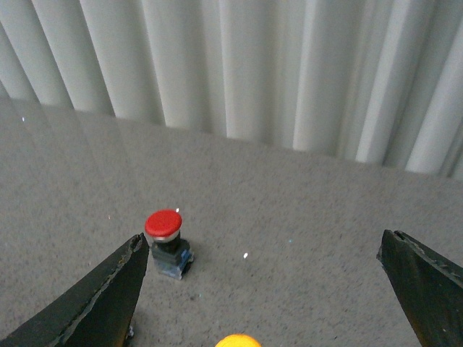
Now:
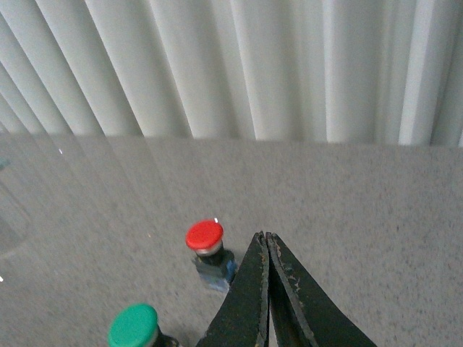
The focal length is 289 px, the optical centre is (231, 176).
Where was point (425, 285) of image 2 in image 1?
[354, 288]
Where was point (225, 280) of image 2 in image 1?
[178, 267]
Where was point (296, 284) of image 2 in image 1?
on the gripper
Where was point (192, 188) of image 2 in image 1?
[158, 176]
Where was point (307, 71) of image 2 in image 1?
[283, 79]
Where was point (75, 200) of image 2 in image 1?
[35, 173]
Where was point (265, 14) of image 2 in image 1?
[250, 18]
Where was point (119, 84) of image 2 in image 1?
[96, 60]
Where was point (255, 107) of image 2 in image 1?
[229, 105]
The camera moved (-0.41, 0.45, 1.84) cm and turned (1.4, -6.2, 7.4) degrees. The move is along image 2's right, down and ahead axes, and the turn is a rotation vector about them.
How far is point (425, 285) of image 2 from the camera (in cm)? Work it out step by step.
In image 1: (354, 288)
Lens distortion: small
Corrected for the turn = (354, 288) rotated by (-1.4, 6.2, -7.4) degrees = (409, 283)
Parallax in x = 409 − 425 = -16 px
Pixels from centre = 409 − 231 = 178 px
Depth = (focal length × move right − pixels from centre × move ahead) ÷ parallax = (289 × (-0.41) − 178 × 1.84) ÷ (-16) = (-118.49 − 327.52) ÷ (-16) = -446.01 ÷ (-16) = 27.9 cm
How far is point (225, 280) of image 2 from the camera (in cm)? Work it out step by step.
In image 1: (178, 267)
Lens distortion: small
Corrected for the turn = (178, 267) rotated by (-1.4, 6.2, -7.4) degrees = (222, 278)
Parallax in x = 222 − 225 = -3 px, too small to triangulate
Depth ≈ 29.9 cm
